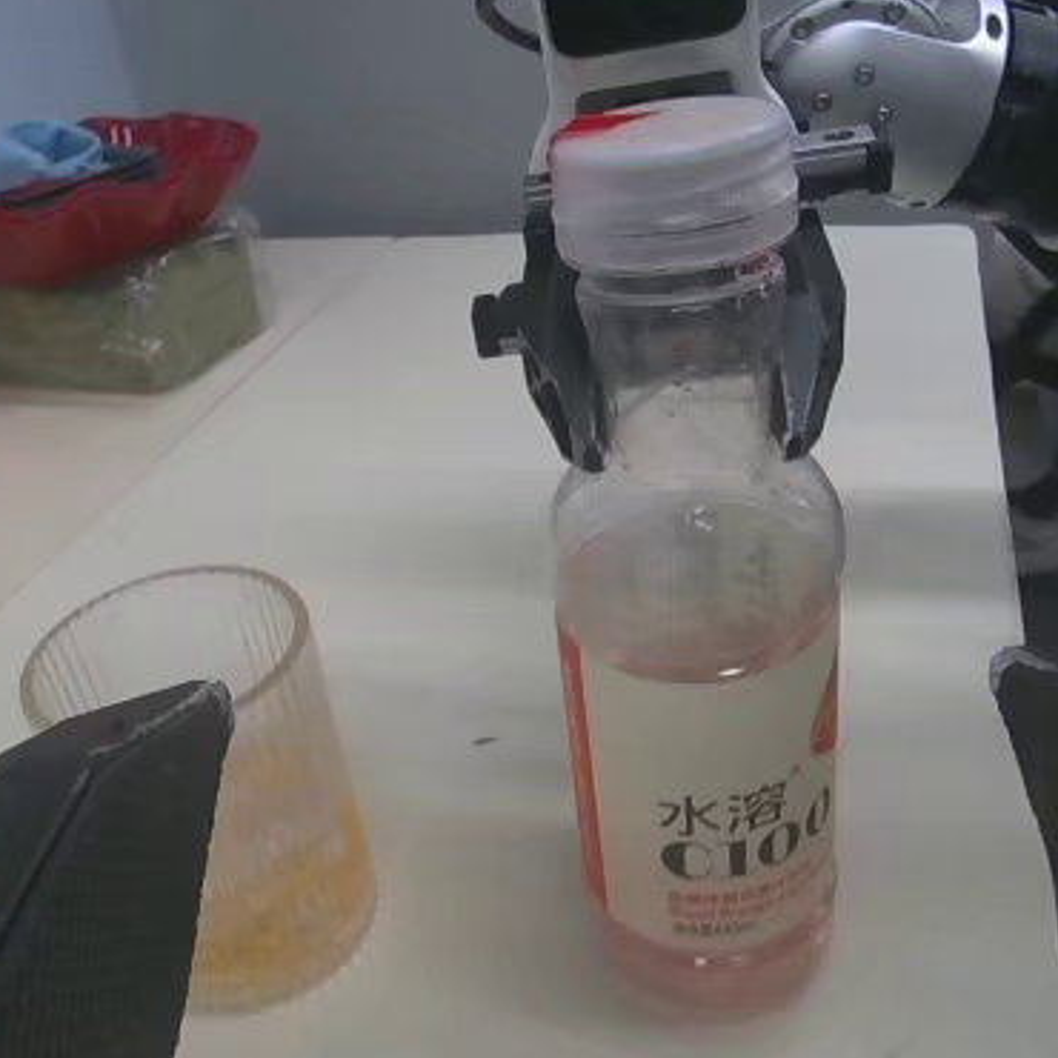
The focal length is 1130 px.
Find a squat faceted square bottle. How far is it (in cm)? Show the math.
Location: (699, 556)
Edge pixels: (559, 557), (842, 555)
Size in pixels = √((842 − 559)² + (557 − 555)²) = 283 px
Real size ≈ 5.4 cm
Distance = focal length × real size ÷ size in pixels = 1130 × 5.4 ÷ 283 = 21.6 cm
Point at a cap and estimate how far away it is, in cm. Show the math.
Location: (673, 184)
Edge pixels: (554, 193), (796, 177)
Size in pixels = √((796 − 554)² + (193 − 177)²) = 243 px
Real size ≈ 3.9 cm
Distance = focal length × real size ÷ size in pixels = 1130 × 3.9 ÷ 243 = 18.1 cm
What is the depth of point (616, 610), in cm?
21.2
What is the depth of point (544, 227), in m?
0.227
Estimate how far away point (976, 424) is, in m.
0.488
